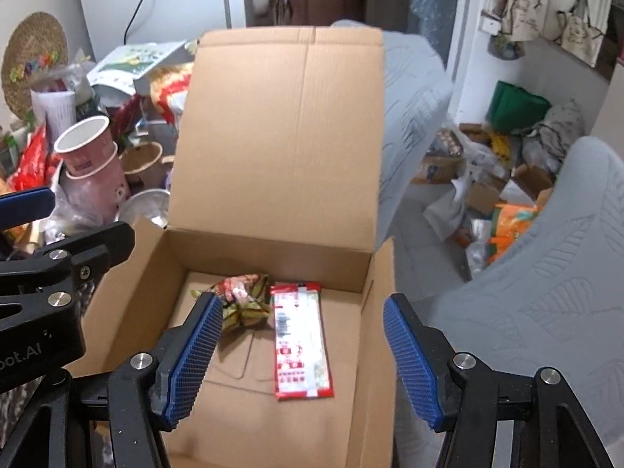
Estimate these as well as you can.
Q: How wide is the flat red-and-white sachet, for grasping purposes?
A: 0.053 m
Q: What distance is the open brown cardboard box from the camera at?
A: 0.227 m
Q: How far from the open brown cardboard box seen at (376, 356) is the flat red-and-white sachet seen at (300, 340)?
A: 0.110 m
